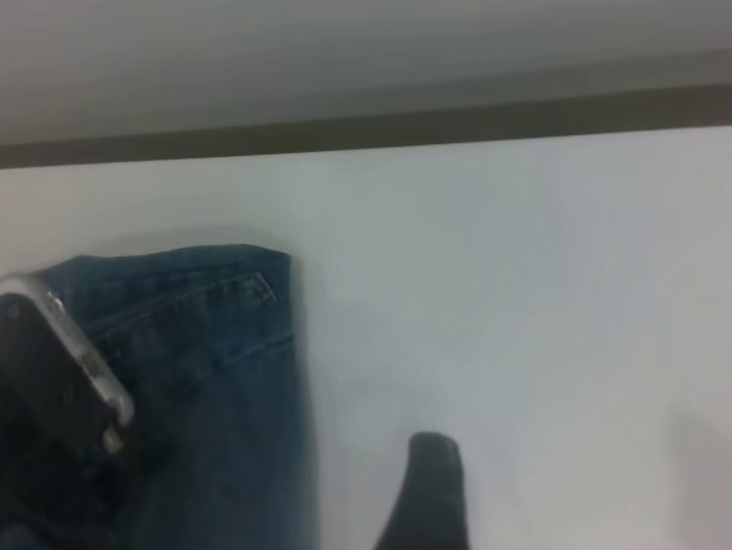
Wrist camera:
**Depth ordering question: the point at (394,468) in front of the point at (256,172) relative to the camera? (Y/N)**
Y

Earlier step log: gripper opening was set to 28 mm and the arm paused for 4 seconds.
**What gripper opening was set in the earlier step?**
The gripper opening was set to 28 mm.

**Based on this photo, what's the distance between the point at (50,8) and the pants seen at (219,387)? A rough figure will do. Reply in plain English.**
Straight line: 273 mm.

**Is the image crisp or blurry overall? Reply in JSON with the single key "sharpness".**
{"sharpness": "blurry"}

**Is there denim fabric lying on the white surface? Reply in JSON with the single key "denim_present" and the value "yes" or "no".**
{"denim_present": "yes"}

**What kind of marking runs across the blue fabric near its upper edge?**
Lines of stitched seams run across the blue fabric.

